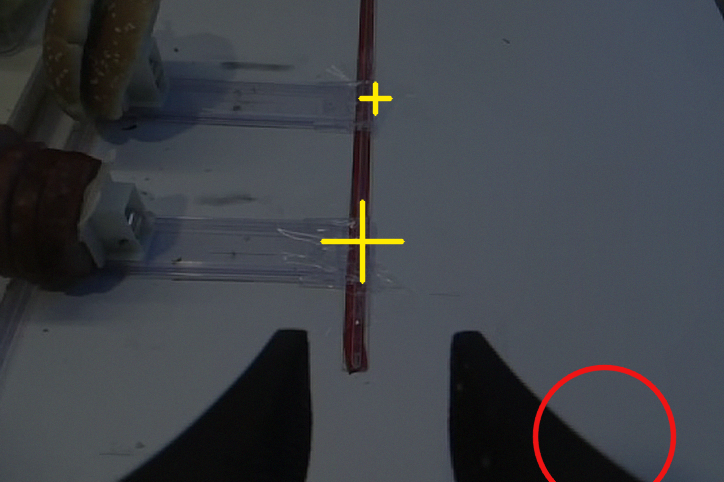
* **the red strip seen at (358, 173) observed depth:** 370 mm
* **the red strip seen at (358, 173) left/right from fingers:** 11 mm left
